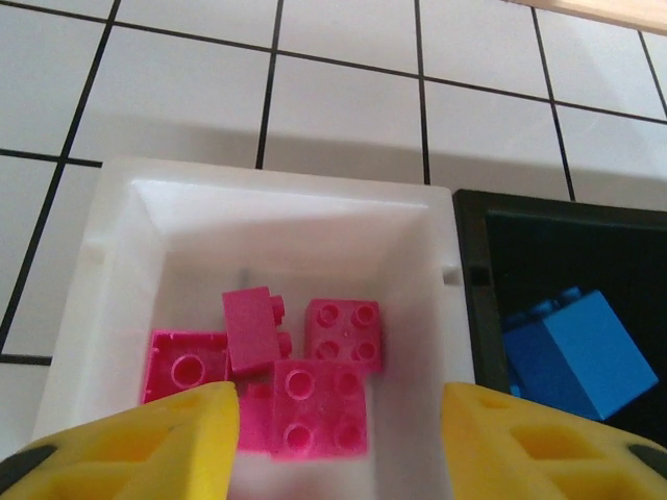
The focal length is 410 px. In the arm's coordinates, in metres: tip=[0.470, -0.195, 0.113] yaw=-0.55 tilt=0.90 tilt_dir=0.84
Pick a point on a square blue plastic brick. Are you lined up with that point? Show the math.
Square blue plastic brick: pixel (577, 364)
Spot straight below the gripper: (299, 414)
Error right in the image ≈ 0.097 m
Error up in the image ≈ 0.016 m
Image right, in the arm's axes = (cos(yaw), sin(yaw)) = (cos(-0.55), sin(-0.55)) = (0.853, -0.523)
Image up, in the arm's axes = (-sin(yaw), cos(yaw)) = (0.523, 0.853)
Move = error right · image right + error up · image up = 0.097 · (0.853, -0.523) + 0.016 · (0.523, 0.853) = (0.091, -0.037) m
New position = tip + move = (0.470, -0.195) + (0.091, -0.037) = (0.561, -0.232) m
Length of the move = √(0.091² + (-0.037)²) = 0.098 m
Lined up (within 0.02 m)? 0.098 ≥ 0.02, so no
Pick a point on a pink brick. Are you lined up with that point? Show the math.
Pink brick: pixel (344, 328)
Spot straight below the gripper: (299, 414)
Error right in the image ≈ 0.021 m
Error up in the image ≈ 0.036 m
Image right, in the arm's axes = (cos(yaw), sin(yaw)) = (cos(-0.55), sin(-0.55)) = (0.853, -0.523)
Image up, in the arm's axes = (-sin(yaw), cos(yaw)) = (0.523, 0.853)
Move = error right · image right + error up · image up = 0.021 · (0.853, -0.523) + 0.036 · (0.523, 0.853) = (0.037, 0.020) m
New position = tip + move = (0.470, -0.195) + (0.037, 0.020) = (0.507, -0.175) m
Length of the move = √(0.037² + 0.020²) = 0.042 m
Lined up (within 0.02 m)? 0.042 ≥ 0.02, so no
